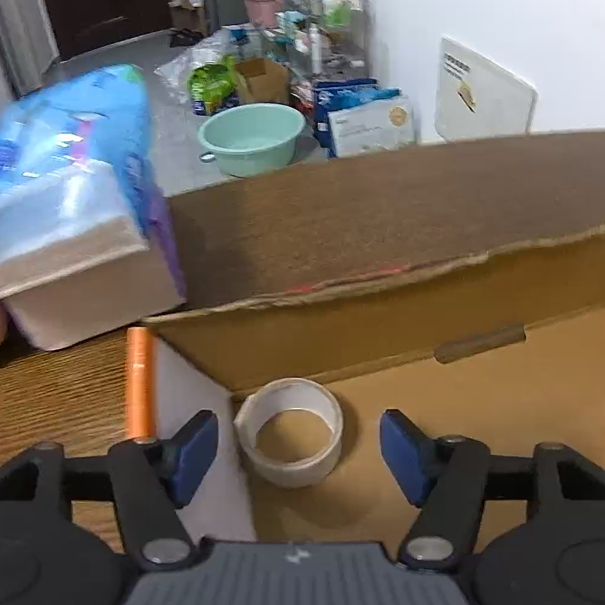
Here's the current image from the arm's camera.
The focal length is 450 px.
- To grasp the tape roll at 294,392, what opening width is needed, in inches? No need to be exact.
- Roughly 2 in.
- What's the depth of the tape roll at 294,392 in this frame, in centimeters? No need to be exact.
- Roughly 20 cm.
